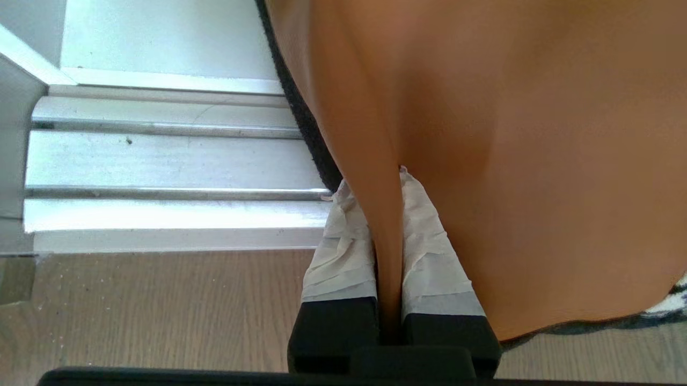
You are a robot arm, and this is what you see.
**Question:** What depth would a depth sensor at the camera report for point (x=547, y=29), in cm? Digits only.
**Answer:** 14.6

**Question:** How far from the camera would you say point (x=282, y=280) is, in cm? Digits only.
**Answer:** 22.9

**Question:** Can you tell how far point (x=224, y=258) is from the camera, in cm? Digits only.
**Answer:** 22.5

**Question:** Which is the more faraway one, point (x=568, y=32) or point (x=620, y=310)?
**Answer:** point (x=620, y=310)

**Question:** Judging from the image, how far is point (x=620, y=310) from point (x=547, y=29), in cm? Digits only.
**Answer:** 14.2

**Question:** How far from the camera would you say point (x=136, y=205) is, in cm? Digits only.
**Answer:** 21.2

